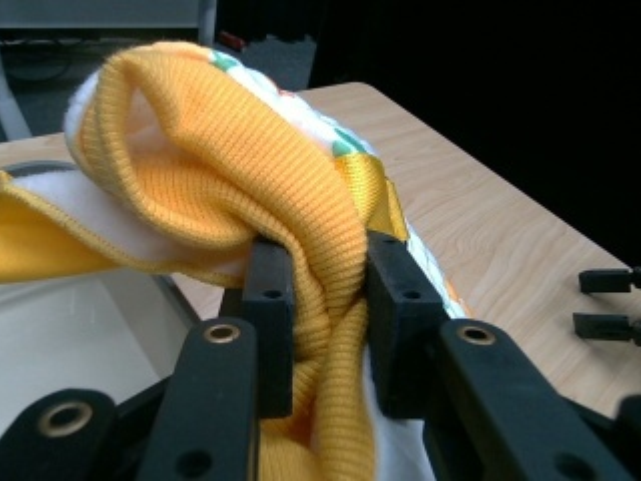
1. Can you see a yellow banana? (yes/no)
no
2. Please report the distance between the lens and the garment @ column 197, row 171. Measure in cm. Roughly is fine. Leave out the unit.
9
